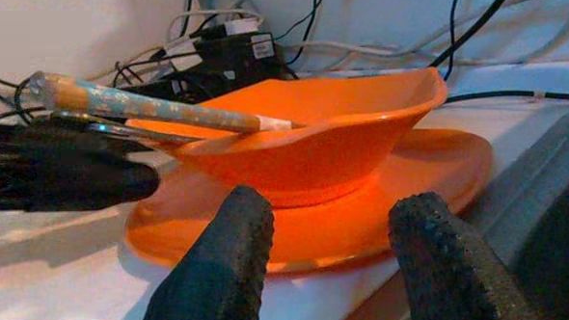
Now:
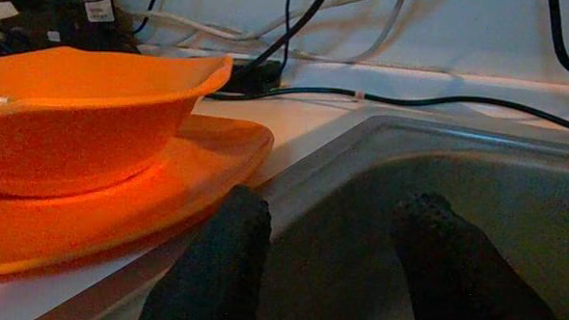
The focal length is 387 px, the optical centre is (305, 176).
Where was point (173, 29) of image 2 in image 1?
[324, 55]
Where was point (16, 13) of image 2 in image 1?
[201, 60]
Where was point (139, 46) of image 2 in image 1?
[298, 74]
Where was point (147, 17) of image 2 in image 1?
[302, 48]
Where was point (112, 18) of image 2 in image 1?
[272, 53]
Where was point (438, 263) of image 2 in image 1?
on the gripper
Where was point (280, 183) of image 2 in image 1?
[506, 186]
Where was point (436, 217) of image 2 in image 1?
on the gripper
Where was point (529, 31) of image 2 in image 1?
out of view
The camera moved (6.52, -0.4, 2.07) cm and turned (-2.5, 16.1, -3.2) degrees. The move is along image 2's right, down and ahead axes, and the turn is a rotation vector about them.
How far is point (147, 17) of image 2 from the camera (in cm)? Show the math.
In image 1: (302, 48)
Lens distortion: small
Corrected for the turn = (302, 48) rotated by (2.5, -16.1, 3.2) degrees = (197, 20)
Shift in x = 197 - 147 = 50 px
Pixels from centre = 197 - 305 = -108 px
Depth = (focal length * move right - pixels from centre * move ahead) / shift = (387 * 6.52 - (-108) * 2.07) / 50 = (2523.24 - (-223.56)) / 50 = 2746.8 / 50 = 54.9 cm
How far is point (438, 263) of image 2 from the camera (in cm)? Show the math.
In image 1: it moves with the camera, so can't triangulate
Depth by eye: about 7.9 cm
